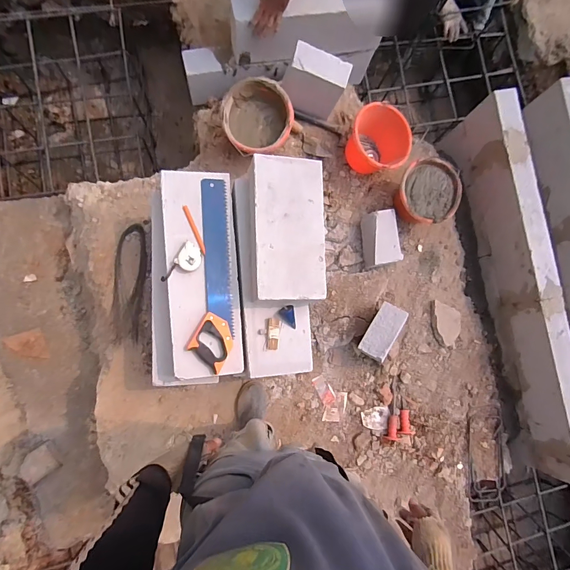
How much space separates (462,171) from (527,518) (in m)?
2.114

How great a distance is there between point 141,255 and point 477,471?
1566mm

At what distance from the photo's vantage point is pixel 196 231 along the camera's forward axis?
1066 mm

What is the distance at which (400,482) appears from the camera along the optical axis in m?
1.395

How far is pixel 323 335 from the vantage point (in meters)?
1.390

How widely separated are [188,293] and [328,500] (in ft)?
2.585

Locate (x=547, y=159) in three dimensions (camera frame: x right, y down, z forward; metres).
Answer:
(1.104, -0.517, 1.592)

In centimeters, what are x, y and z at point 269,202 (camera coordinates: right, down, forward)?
(-4.3, -21.9, 103.3)

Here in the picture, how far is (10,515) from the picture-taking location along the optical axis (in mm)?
1292

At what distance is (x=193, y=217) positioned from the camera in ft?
3.513

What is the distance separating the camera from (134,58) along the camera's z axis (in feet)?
7.111

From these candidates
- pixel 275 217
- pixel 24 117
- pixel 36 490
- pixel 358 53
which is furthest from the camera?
pixel 24 117

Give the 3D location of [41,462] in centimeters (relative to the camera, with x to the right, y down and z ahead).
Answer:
(-91.4, 67.0, 133.8)

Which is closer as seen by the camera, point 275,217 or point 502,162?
point 275,217

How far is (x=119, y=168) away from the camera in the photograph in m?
2.273

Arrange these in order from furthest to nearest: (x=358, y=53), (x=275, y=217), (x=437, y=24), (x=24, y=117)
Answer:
(x=24, y=117), (x=437, y=24), (x=358, y=53), (x=275, y=217)

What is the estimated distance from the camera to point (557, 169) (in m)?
1.550

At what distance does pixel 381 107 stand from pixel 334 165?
25.4cm

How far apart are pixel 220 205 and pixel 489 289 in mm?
1205

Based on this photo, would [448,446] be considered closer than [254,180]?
No

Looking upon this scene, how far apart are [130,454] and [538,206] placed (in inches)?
67.72

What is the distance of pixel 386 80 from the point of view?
7.643 feet
